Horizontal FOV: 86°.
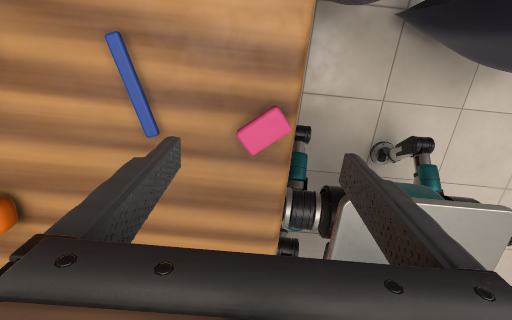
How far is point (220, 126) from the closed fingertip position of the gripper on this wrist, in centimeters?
9.2

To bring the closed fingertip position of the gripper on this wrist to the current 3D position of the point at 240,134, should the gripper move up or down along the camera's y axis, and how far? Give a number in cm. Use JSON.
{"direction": "up", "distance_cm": 2.5}

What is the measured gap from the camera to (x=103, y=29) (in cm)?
25.0

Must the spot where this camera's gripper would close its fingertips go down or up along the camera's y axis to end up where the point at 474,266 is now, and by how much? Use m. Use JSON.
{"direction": "down", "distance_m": 0.038}

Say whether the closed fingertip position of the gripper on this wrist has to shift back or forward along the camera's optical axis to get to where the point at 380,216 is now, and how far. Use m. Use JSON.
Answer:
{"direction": "back", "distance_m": 0.065}

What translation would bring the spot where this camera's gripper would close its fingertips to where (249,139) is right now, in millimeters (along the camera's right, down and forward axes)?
(-11, -20, 64)

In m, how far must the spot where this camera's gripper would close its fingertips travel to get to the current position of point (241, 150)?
0.087

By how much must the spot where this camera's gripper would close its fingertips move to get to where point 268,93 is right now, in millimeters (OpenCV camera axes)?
(8, -65, 62)

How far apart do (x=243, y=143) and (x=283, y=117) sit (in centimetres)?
4.7

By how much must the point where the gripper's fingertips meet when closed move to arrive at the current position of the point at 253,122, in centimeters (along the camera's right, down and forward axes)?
(-0.7, -3.6, 5.9)

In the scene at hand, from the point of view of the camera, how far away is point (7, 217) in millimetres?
299

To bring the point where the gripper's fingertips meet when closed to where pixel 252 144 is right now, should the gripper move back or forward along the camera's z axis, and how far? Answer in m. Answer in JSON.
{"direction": "forward", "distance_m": 0.066}

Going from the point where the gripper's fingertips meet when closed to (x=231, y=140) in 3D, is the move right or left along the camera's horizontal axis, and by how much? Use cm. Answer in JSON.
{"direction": "left", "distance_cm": 3.0}

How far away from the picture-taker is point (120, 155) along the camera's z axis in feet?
0.968

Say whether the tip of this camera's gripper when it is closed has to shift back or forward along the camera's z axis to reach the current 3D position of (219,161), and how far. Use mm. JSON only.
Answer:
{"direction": "forward", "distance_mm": 89}

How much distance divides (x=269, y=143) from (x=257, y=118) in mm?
27

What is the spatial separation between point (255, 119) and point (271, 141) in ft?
0.088

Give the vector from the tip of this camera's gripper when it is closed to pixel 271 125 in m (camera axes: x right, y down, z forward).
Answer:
(0.011, -0.033, 0.059)

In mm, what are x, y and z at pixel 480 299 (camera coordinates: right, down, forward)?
(57, 35, 70)

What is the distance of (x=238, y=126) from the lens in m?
0.283
